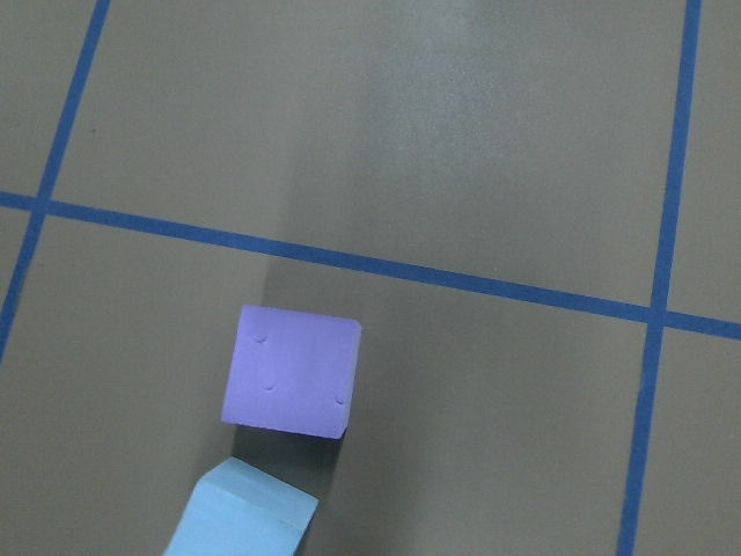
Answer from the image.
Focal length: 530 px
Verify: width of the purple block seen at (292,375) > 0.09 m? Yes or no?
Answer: no
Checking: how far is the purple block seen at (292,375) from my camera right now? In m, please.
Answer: 0.286
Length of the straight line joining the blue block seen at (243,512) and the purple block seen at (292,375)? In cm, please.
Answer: 7.1
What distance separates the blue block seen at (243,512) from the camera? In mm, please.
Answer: 266
